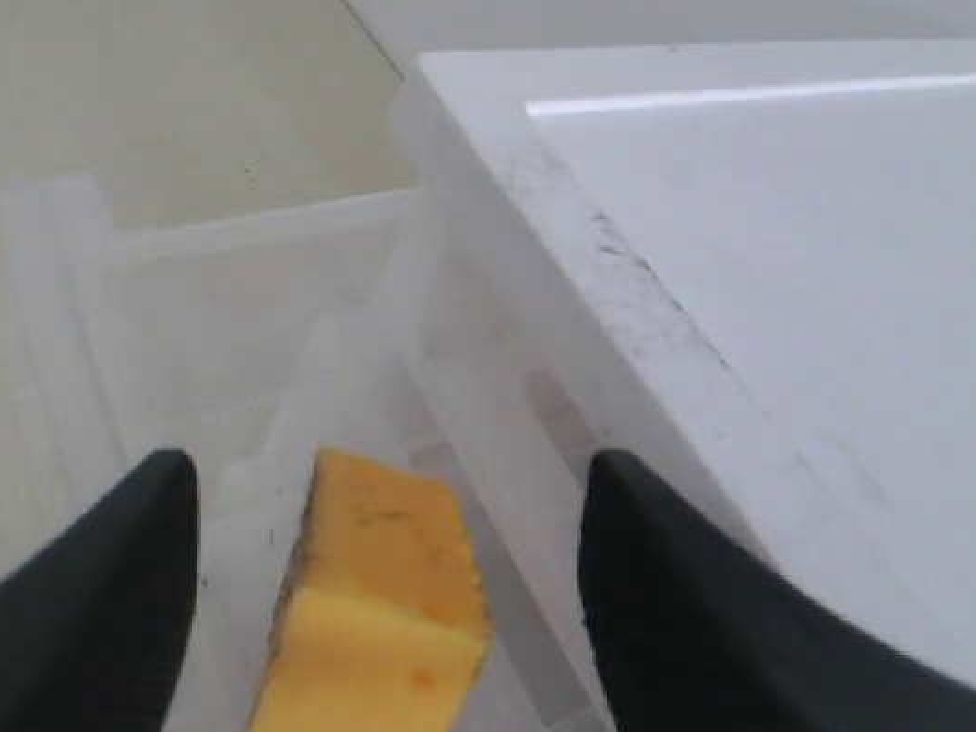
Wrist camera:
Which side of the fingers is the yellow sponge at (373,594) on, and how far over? 0.4 centimetres left
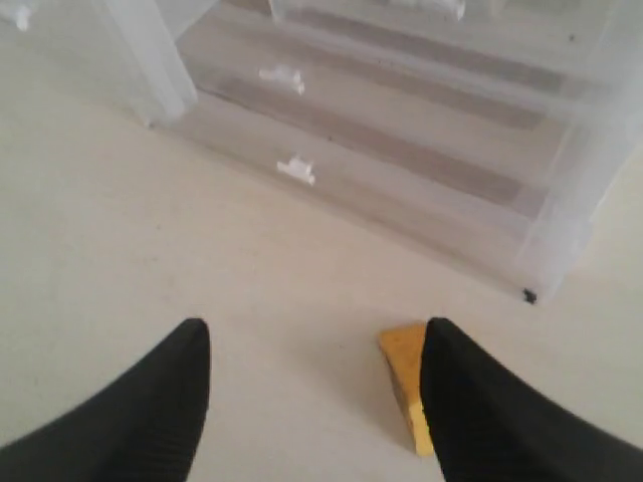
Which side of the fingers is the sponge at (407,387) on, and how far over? 4.6 centimetres right
